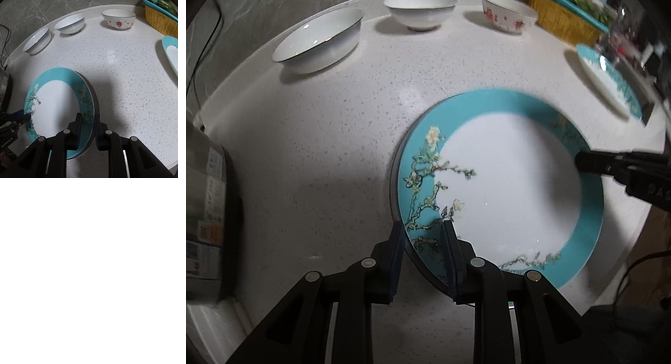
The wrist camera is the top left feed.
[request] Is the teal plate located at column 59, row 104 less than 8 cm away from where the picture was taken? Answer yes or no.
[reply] no
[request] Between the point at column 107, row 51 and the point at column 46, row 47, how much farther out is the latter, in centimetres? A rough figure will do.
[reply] 10 cm
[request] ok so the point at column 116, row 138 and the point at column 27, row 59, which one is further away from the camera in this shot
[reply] the point at column 27, row 59
